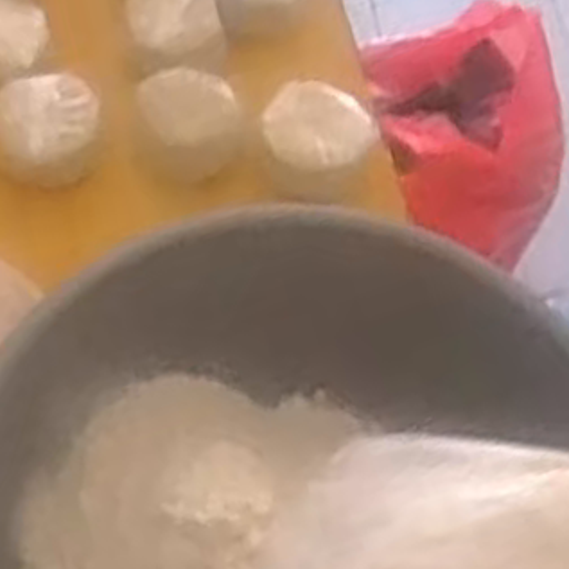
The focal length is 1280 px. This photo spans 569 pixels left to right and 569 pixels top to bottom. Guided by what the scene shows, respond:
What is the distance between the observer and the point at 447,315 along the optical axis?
29.66 inches

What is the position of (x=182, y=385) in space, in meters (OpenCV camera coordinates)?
(-0.068, 0.065, 0.852)

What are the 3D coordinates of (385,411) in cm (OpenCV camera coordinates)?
(6.3, 7.9, 83.0)

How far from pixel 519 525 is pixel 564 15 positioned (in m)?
1.702

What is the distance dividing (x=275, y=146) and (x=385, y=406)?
8.40 inches

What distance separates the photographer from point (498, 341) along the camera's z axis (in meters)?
0.753

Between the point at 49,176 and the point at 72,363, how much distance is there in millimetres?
213

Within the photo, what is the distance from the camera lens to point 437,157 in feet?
4.872

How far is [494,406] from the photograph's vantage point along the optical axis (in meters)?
0.786

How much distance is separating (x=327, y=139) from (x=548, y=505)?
518mm

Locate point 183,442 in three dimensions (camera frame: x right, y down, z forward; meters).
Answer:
(-0.061, 0.095, 0.787)

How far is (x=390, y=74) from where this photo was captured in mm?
1594

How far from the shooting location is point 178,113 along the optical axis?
36.03 inches

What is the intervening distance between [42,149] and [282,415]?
25.4 cm

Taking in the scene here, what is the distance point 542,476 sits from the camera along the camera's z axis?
0.453 meters

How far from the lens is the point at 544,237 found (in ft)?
5.702

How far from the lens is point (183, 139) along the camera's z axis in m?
0.918

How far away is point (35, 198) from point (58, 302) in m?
0.217
